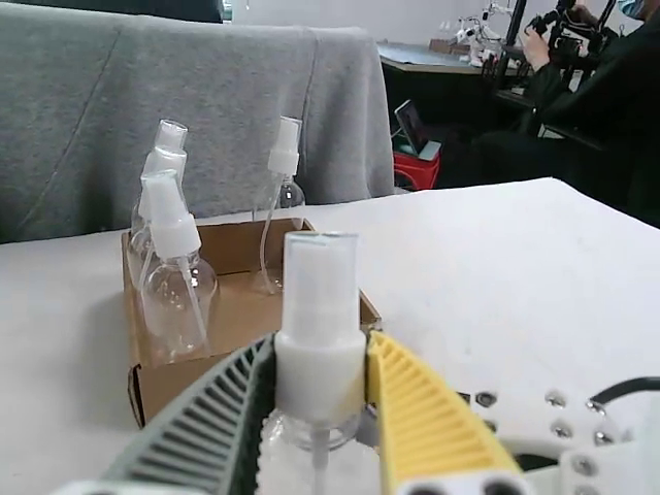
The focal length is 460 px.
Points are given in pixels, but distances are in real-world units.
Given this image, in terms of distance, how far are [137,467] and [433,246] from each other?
1.578 ft

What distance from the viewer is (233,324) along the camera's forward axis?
0.383m

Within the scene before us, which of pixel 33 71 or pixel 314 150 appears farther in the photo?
pixel 314 150

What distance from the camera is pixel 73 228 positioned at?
47.7cm

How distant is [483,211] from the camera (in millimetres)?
624

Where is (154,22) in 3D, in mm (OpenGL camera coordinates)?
(-157, 201, -416)

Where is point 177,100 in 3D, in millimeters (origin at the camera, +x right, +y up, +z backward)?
(-147, 142, -450)

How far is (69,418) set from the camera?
0.285m

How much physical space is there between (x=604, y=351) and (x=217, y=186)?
0.410m

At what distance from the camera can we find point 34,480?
250mm

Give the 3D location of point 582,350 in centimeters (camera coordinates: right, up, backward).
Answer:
(21.9, -8.8, -40.8)

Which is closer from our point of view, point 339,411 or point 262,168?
point 339,411

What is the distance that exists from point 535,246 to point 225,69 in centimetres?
39.9

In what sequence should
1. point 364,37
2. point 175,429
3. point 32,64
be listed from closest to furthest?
point 175,429 < point 32,64 < point 364,37

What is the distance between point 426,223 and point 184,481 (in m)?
0.529

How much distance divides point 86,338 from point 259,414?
29.2 cm

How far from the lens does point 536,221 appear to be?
0.613 metres

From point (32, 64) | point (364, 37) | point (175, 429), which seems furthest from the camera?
point (364, 37)

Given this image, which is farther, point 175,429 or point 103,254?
point 103,254

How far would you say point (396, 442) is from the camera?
8.4 centimetres

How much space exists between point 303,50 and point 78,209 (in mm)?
284

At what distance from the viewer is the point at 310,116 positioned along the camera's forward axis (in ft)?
1.802

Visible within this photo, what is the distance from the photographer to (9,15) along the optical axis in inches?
14.67
